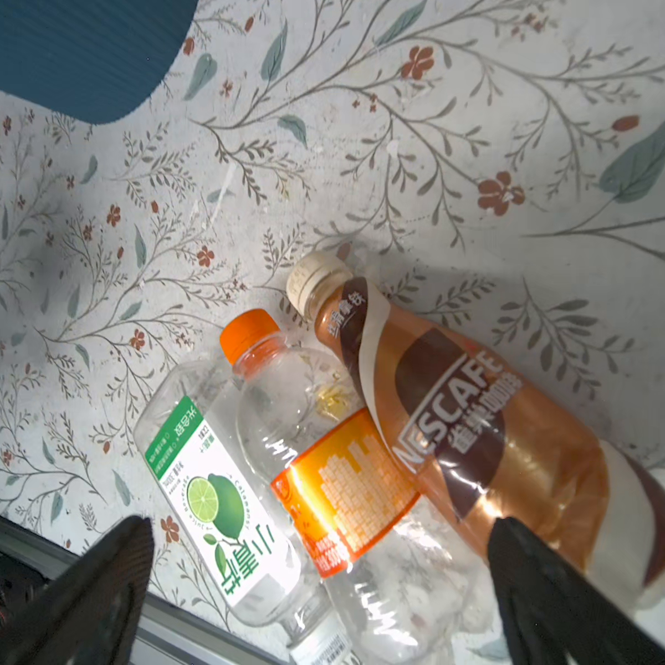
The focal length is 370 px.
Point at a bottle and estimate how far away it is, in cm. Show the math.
Location: (494, 451)
Endpoints: (427, 496), (521, 375)
Apparent span = sqrt((521 - 427)**2 + (496 - 375)**2) = 153 px
Real span ~ 5.1 cm
Distance = focal length * real span / apparent span = 370 * 5.1 / 153 = 12.3 cm
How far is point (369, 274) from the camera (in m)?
0.198
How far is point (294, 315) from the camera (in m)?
0.220
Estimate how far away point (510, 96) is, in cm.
16.7
